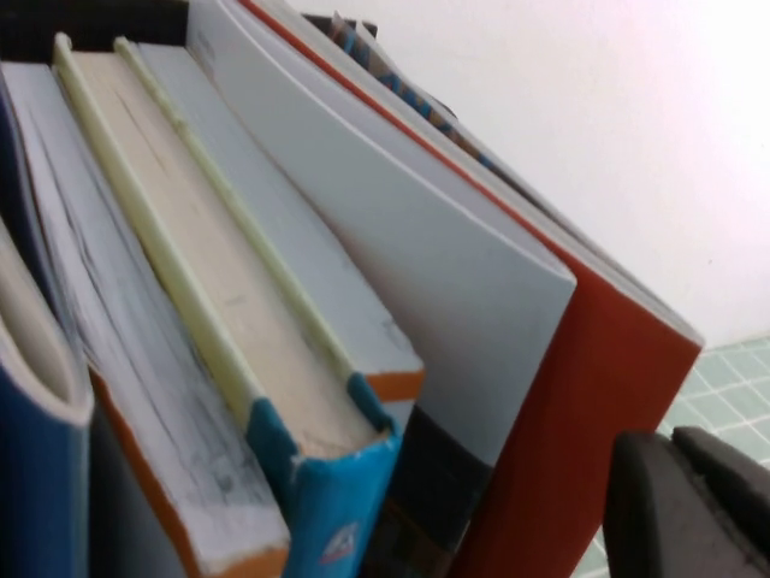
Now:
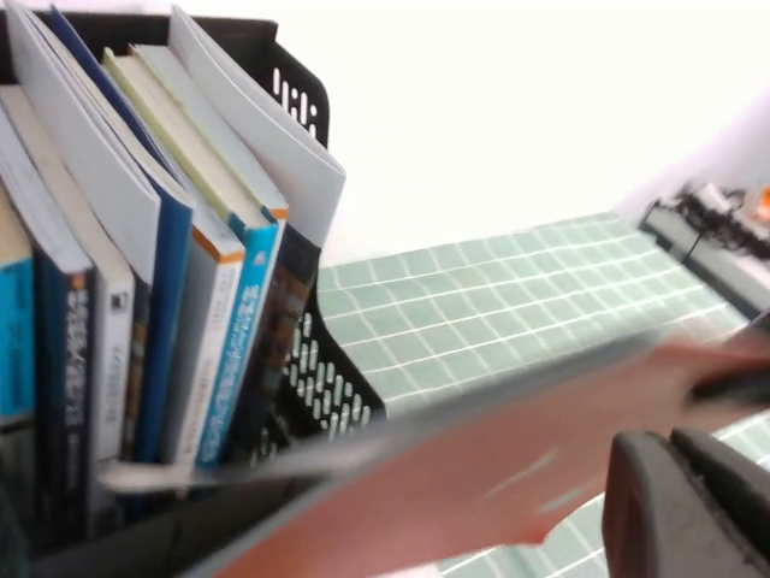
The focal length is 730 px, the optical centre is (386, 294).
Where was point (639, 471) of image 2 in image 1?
on the gripper
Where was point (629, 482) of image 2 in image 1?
on the gripper
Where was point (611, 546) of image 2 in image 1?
on the gripper
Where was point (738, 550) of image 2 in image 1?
on the gripper
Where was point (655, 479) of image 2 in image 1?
on the gripper
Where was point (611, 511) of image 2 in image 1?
on the gripper
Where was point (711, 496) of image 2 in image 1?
on the gripper
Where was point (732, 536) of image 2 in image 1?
on the gripper
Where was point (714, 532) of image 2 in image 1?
on the gripper
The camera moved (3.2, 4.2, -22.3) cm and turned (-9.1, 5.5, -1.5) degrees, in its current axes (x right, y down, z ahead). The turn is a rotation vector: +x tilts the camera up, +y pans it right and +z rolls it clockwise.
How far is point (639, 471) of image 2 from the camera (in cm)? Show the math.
Same point in image 1: it moves with the camera, so can't triangulate
Depth by eye ≈ 10.0 cm
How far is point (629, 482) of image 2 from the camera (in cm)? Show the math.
Same point in image 1: it moves with the camera, so can't triangulate
Depth by eye ≈ 10.3 cm
